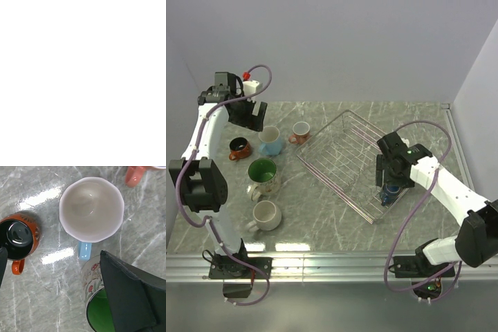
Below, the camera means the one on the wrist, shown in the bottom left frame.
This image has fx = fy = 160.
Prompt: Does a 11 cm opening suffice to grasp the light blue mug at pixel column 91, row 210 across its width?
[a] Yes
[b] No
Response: [a] Yes

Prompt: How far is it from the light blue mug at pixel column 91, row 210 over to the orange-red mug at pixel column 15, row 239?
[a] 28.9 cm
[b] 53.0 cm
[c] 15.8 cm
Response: [c] 15.8 cm

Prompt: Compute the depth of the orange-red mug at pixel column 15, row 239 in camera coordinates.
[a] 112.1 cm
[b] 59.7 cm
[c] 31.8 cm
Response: [c] 31.8 cm

